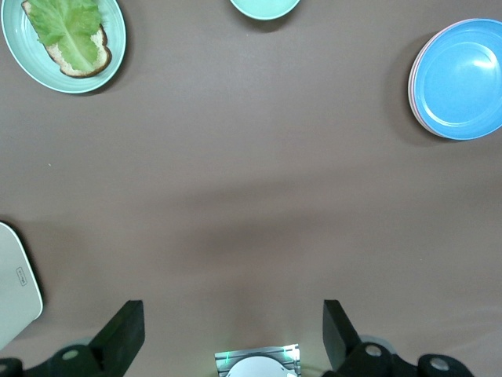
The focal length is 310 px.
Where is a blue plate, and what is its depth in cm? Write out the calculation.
Position in the image: (462, 79)
Endpoints: (454, 23), (454, 140)
Apparent size = 140 - 23 = 117 px
Actual size ≈ 19.9 cm
Depth = focal length · actual size / apparent size = 310 · 19.9 / 117 = 52.7 cm
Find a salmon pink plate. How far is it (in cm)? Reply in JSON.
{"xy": [412, 79], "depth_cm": 53.6}
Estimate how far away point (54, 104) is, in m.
0.553
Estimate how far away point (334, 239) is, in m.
0.632
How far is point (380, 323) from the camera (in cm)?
68.7
